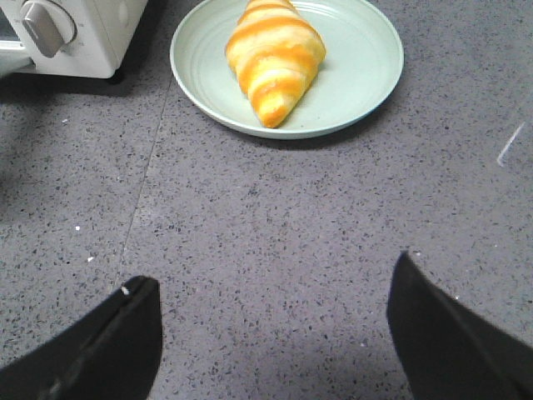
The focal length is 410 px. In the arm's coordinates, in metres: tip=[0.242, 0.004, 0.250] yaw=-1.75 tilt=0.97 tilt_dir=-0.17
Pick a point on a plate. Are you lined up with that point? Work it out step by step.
Plate: pixel (360, 71)
Spot straight below the gripper: (280, 391)
Error right in the picture: about 0.080 m
Error up in the picture: about 0.252 m
Picture right, in the arm's axes = (cos(yaw), sin(yaw)) = (cos(-1.75), sin(-1.75)) = (-0.178, -0.984)
Picture up, in the arm's axes = (-sin(yaw), cos(yaw)) = (0.984, -0.178)
Move = error right * picture right + error up * picture up = 0.080 * (-0.178, -0.984) + 0.252 * (0.984, -0.178) = (0.234, -0.124) m
Goal = tip + move = (0.242, 0.004) + (0.234, -0.124) = (0.476, -0.120) m
Distance to move = sqrt(0.234^2 + (-0.124)^2) = 0.265 m
Lined up (within 0.02 m)? 0.265 >= 0.02, so no
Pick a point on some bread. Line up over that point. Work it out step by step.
Bread: pixel (275, 50)
Spot straight below the gripper: (280, 391)
Error right in the picture: about 0.005 m
Error up in the picture: about 0.234 m
Picture right, in the arm's axes = (cos(yaw), sin(yaw)) = (cos(-1.75), sin(-1.75)) = (-0.178, -0.984)
Picture up, in the arm's axes = (-sin(yaw), cos(yaw)) = (0.984, -0.178)
Move = error right * picture right + error up * picture up = 0.005 * (-0.178, -0.984) + 0.234 * (0.984, -0.178) = (0.229, -0.047) m
Goal = tip + move = (0.242, 0.004) + (0.229, -0.047) = (0.471, -0.043) m
Distance to move = sqrt(0.229^2 + (-0.047)^2) = 0.234 m
Lined up to begin with (within 0.02 m)? 0.234 >= 0.02, so no
